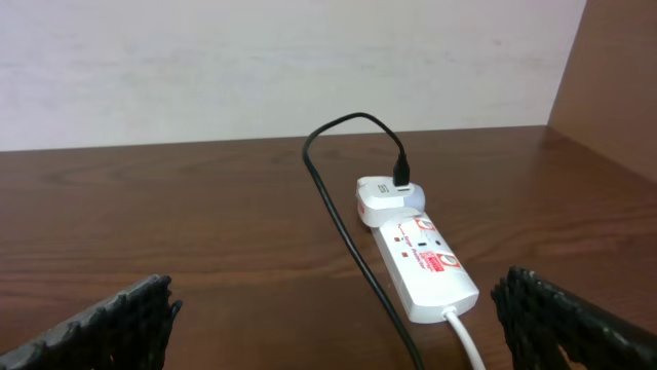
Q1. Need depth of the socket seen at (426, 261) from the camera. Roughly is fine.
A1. 31 cm.

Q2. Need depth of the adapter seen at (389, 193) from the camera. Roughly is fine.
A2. 37 cm.

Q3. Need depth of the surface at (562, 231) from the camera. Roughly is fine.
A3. 38 cm.

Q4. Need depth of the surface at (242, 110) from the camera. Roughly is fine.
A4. 58 cm.

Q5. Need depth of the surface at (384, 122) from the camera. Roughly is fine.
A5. 63 cm.

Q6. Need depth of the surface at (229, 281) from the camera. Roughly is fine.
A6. 32 cm.

